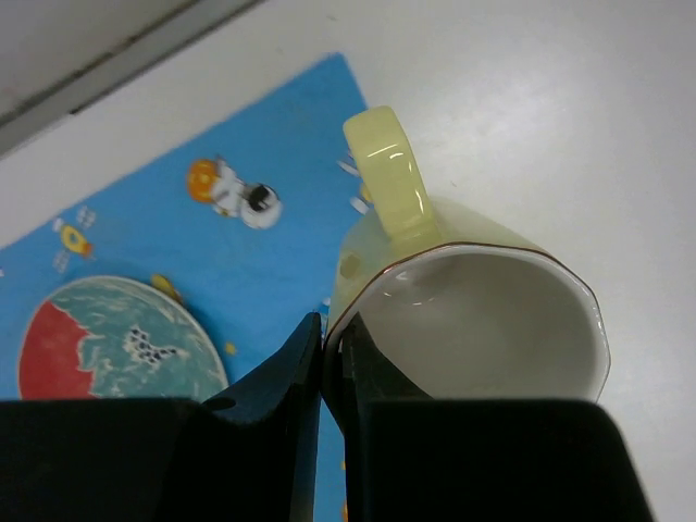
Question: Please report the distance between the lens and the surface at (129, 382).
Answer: 38.5 centimetres or so.

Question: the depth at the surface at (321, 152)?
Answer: That's 33.2 centimetres.

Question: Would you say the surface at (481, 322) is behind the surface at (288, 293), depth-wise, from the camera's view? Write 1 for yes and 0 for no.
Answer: 0

